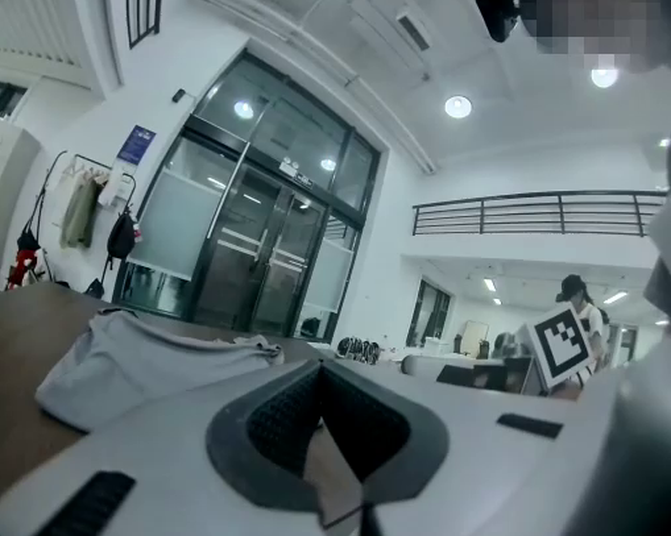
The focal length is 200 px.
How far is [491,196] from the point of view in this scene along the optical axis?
10.985ft

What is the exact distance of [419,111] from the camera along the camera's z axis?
356.7 centimetres

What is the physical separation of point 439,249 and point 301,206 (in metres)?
2.833

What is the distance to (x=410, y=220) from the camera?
4.553 metres

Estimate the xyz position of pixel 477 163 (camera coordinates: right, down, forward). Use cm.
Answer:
(327.8, -231.7, 374.5)

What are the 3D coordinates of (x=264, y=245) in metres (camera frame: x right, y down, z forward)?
(-1.033, -0.325, 2.770)

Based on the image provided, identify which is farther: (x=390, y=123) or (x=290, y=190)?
(x=390, y=123)

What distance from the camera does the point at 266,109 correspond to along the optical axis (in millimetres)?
2585

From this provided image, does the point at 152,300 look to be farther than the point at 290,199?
No

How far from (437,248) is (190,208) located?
4.318 meters

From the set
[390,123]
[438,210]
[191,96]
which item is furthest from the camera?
[438,210]

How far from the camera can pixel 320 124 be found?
3.269 meters

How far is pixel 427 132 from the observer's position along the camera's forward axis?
397.4 centimetres

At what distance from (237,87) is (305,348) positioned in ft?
12.319

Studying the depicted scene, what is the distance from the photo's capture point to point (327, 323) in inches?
148.59

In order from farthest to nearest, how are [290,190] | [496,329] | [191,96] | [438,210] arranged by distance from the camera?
[496,329], [438,210], [290,190], [191,96]

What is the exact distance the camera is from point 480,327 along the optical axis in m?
6.023

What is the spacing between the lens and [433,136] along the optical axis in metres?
4.025

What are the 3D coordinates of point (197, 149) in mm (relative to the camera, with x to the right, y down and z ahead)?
(-1822, -1593, 2044)

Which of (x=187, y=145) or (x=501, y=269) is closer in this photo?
(x=187, y=145)

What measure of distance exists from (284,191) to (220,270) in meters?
1.506

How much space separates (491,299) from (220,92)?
882.7 cm

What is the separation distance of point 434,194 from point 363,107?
2522 millimetres
